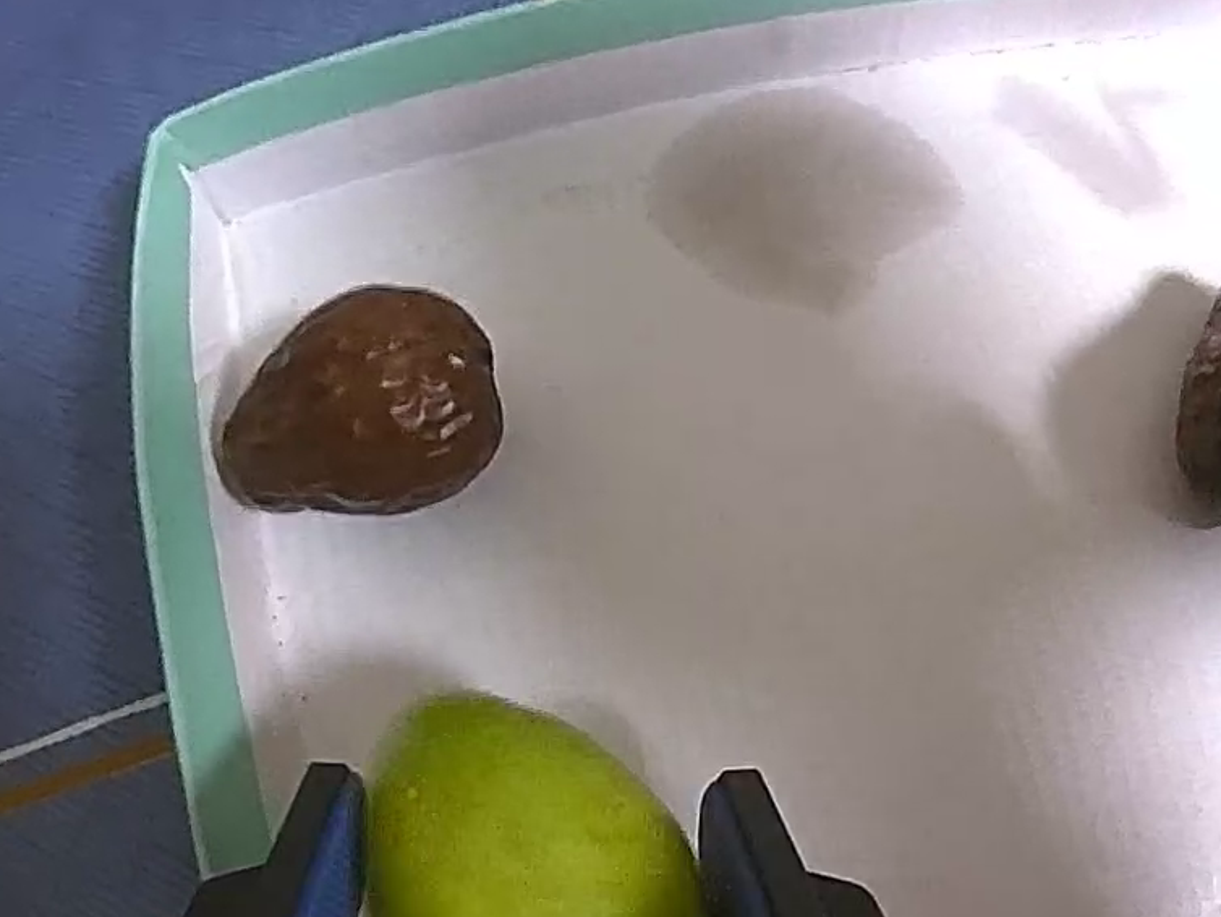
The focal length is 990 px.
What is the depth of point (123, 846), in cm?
14.9
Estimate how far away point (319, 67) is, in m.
0.155
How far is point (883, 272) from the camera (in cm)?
16.5
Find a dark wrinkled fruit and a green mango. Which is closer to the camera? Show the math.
Dark wrinkled fruit: at (374, 407), depth ≈ 13.8 cm
Green mango: at (536, 898), depth ≈ 9.0 cm
Depths: 9.0 < 13.8
Closer: green mango
